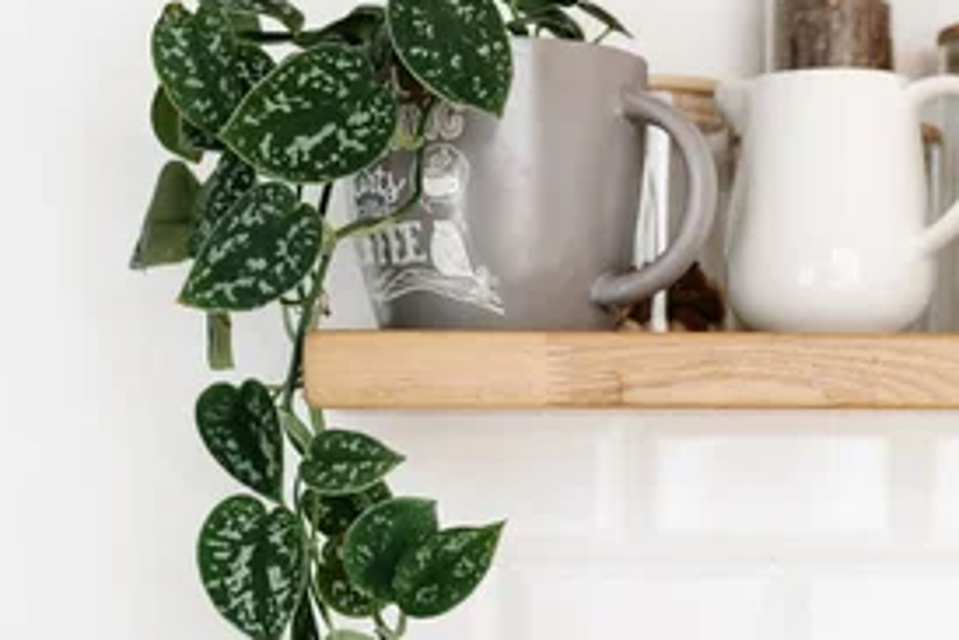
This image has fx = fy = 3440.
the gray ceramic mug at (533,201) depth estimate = 154cm
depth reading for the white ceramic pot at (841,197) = 157cm
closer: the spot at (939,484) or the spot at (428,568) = The spot at (428,568)
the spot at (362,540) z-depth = 153cm
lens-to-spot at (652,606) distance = 178cm
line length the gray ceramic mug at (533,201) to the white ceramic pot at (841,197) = 14cm
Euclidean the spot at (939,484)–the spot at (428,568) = 37cm
